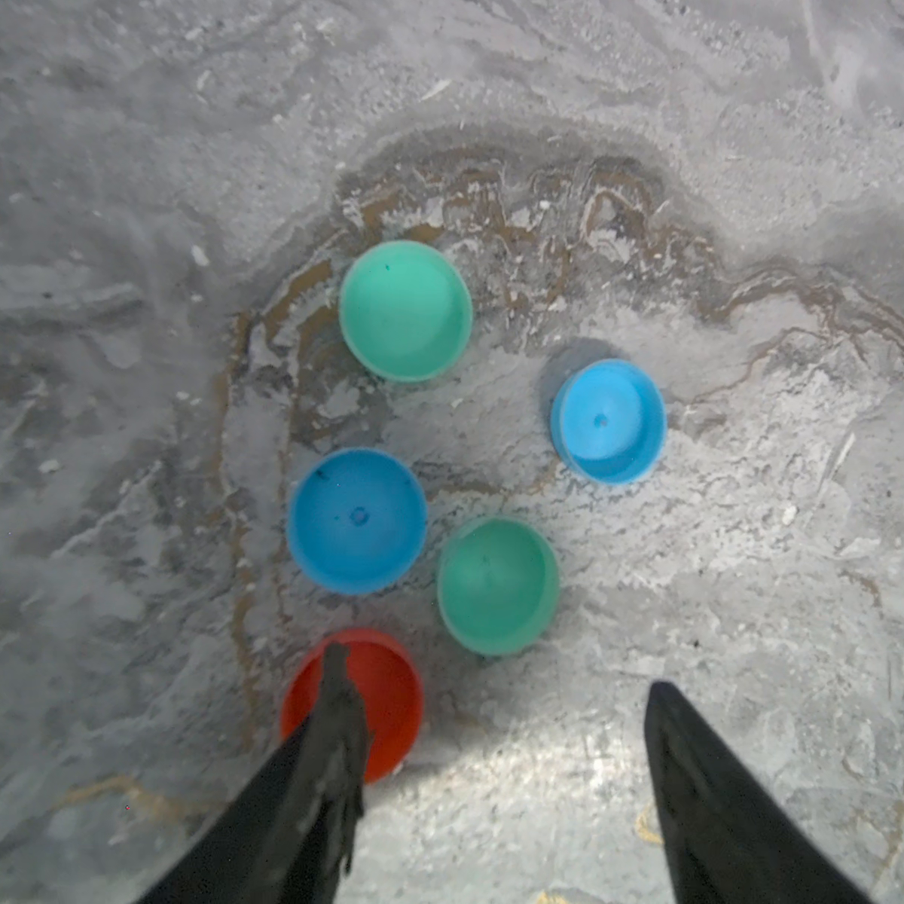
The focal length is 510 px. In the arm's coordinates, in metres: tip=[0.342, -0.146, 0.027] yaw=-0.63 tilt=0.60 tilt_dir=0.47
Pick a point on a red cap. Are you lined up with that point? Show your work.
Red cap: pixel (399, 705)
Where the gripper would land, going straight down: (482, 674)
Error right in the picture ≈ -0.018 m
Error up in the picture ≈ -0.002 m
Picture right, in the arm's axes = (cos(yaw), sin(yaw)) = (cos(-0.63), sin(-0.63)) = (0.808, -0.589)
Picture up, in the arm's axes = (-sin(yaw), cos(yaw)) = (0.589, 0.808)
Move = error right * picture right + error up * picture up = -0.018 * (0.808, -0.589) + (-0.002) * (0.589, 0.808) = (-0.016, 0.009) m
Target = tip + move = (0.342, -0.146) + (-0.016, 0.009) = (0.326, -0.137) m
Length of the move = sqrt((-0.016)^2 + 0.009^2) = 0.018 m
Lined up (within 0.02 m)? 0.018 < 0.02, so yes
